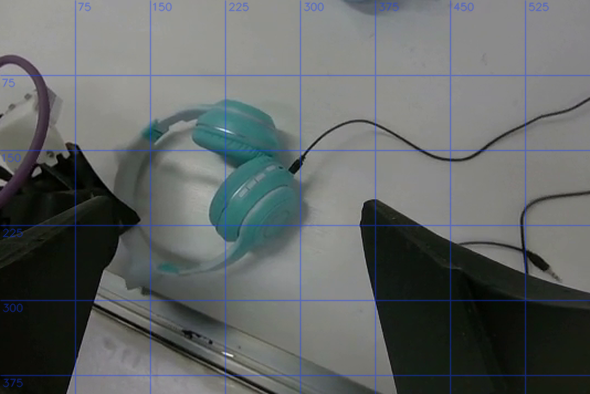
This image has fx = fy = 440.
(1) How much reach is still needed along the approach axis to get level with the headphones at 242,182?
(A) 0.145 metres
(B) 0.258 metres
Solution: (A) 0.145 metres
